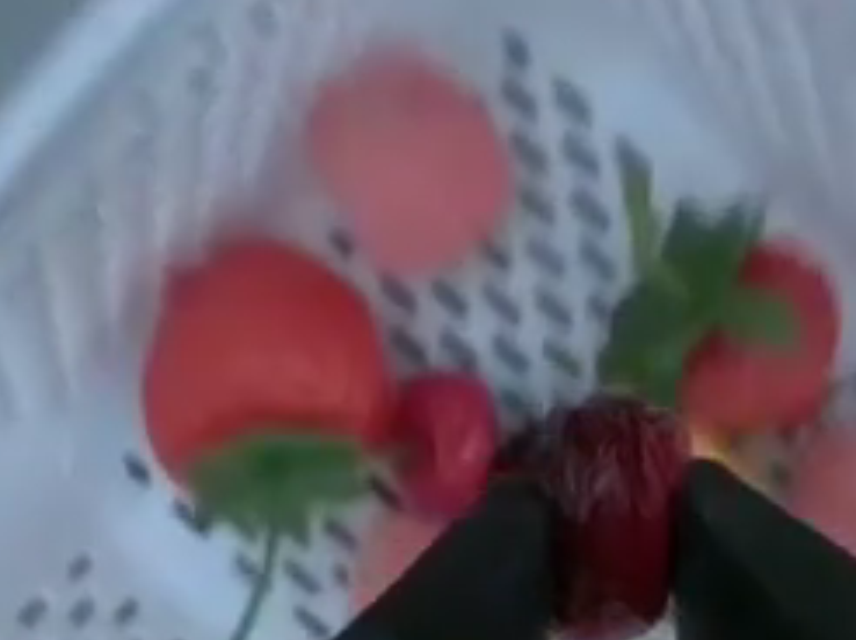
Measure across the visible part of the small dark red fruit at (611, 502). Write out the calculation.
Actual size ~ 2.2 cm
Opposite edges: (576, 409), (657, 623)
Size in pixels = sqrt((657 - 576)**2 + (623 - 409)**2) = 229 px
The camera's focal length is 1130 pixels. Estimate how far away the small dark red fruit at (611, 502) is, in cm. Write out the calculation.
Distance from the camera = focal length * actual size / size in pixels = 1130 * 2.2 / 229 = 10.9 cm
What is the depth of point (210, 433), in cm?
17.3
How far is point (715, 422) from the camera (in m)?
0.18
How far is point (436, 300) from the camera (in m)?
0.19
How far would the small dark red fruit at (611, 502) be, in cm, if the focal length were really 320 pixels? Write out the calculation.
Distance from the camera = focal length * actual size / size in pixels = 320 * 2.2 / 229 = 3.1 cm
